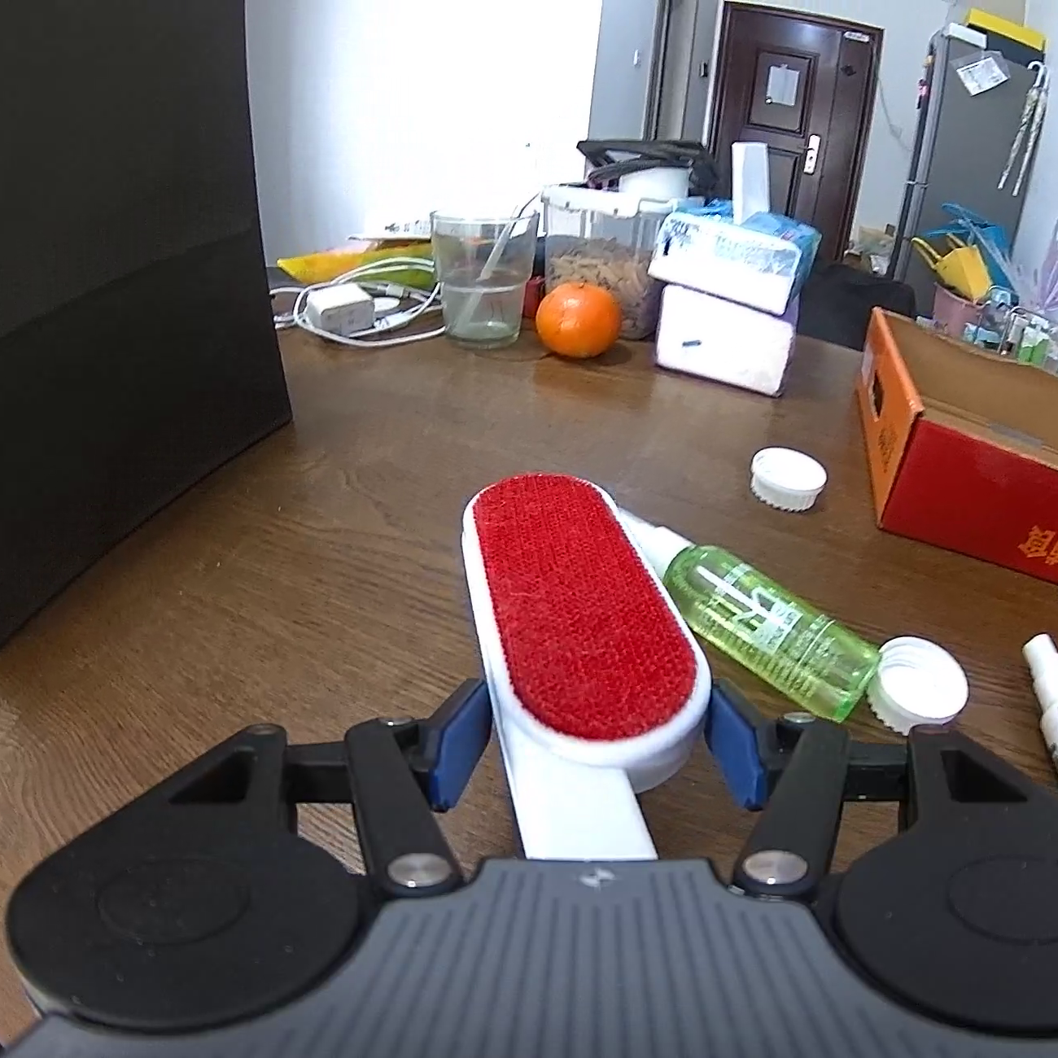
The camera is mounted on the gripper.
Input: To touch the green bottle at (x=817, y=662), would the camera have to travel farther than the white lid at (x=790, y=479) is from it? Answer in JSON.
Output: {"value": "no"}
Input: If the only one of the green bottle at (x=817, y=662) and the white lid left unmoved is the one nearest the lens, is the green bottle at (x=817, y=662) left unmoved? Answer in JSON.
Output: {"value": "yes"}
Input: To put the white lid dead centre, is aiming the camera a bit more to the right the correct fix? Answer in JSON.
Output: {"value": "yes"}
